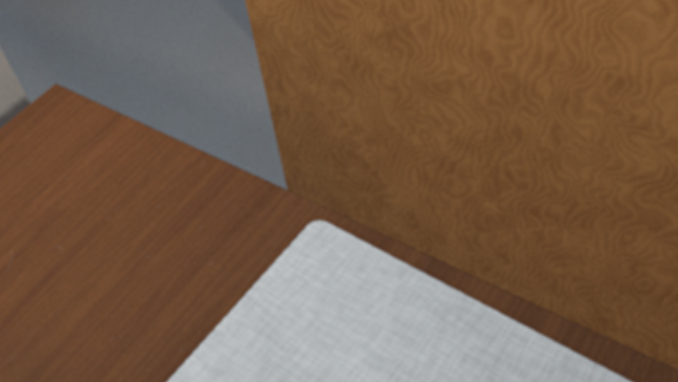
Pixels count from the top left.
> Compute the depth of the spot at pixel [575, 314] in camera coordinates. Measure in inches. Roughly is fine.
35in
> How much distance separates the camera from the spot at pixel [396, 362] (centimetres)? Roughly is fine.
43cm
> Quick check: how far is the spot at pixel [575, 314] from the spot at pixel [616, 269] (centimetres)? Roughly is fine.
12cm
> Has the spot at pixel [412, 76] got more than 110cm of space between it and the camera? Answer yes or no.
No
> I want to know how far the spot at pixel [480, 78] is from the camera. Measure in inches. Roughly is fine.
28in
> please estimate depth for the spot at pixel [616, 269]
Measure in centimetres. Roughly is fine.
79cm
